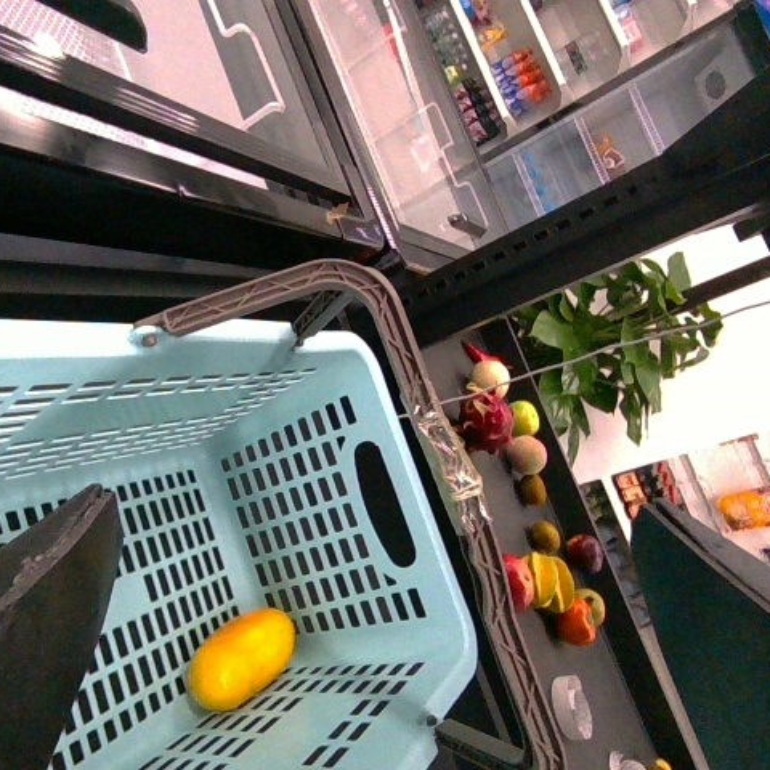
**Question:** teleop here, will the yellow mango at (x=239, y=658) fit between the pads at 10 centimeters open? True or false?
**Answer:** True.

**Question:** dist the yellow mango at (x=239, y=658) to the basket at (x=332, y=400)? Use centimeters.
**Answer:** 21.8 centimeters.

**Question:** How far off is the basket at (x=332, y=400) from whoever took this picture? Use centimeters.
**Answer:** 54.5 centimeters.

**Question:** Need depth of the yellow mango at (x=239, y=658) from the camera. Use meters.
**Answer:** 0.488 meters.

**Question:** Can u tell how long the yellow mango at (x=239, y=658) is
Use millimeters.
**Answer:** 102 millimeters.

